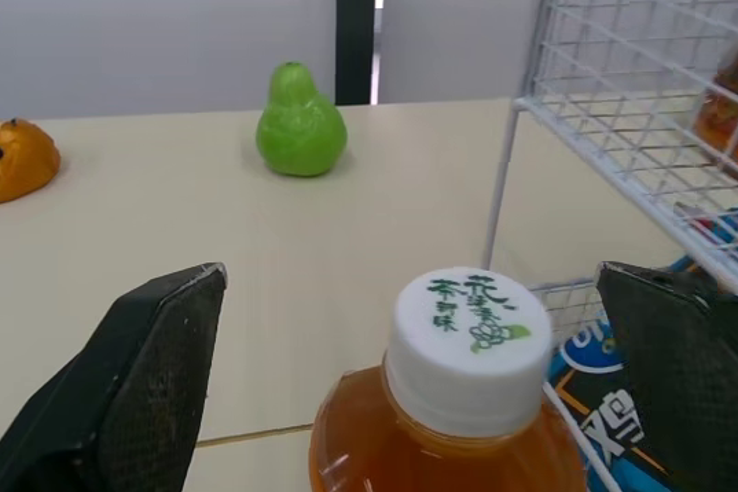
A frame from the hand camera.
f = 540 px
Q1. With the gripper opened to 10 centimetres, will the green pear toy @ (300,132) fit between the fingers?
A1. Yes.

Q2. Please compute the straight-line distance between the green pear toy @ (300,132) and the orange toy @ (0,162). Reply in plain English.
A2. The distance of the green pear toy @ (300,132) from the orange toy @ (0,162) is about 21.8 centimetres.

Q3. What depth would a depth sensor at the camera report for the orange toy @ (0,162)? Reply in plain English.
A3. The z-distance from the camera to the orange toy @ (0,162) is 38.8 centimetres.

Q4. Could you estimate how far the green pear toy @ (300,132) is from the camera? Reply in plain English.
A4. The green pear toy @ (300,132) lies at roughly 42.0 centimetres from the camera.

